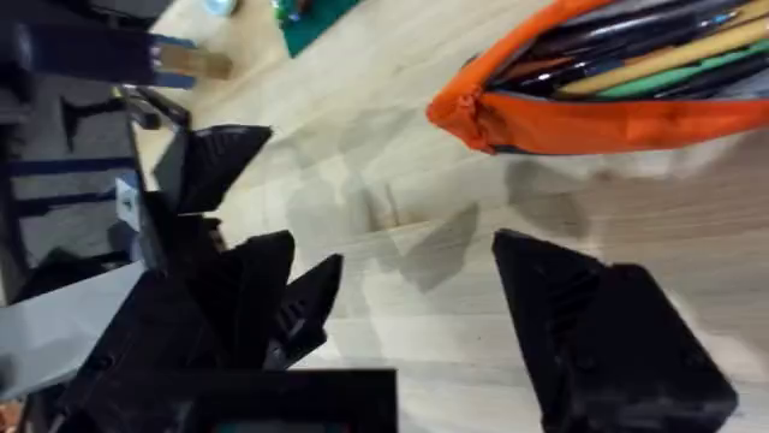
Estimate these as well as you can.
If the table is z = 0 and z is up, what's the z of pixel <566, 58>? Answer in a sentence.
Its height is 1.8 inches.
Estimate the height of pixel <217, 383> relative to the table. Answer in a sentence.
It's 11.7 inches up.
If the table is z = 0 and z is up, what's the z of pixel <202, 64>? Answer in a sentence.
It's 1.5 inches up.
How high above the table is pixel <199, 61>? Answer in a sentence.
It's 1.7 inches up.
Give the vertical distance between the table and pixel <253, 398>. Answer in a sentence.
It's 11.6 inches up.
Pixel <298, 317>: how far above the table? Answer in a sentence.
Its height is 7.2 inches.
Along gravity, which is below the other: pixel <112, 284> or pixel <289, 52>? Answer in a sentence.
Pixel <289, 52> is lower.
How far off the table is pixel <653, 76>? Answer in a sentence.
It's 1.6 inches up.
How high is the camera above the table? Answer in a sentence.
It's 13.3 inches up.
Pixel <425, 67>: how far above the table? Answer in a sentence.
Its height is 0.0 inches.
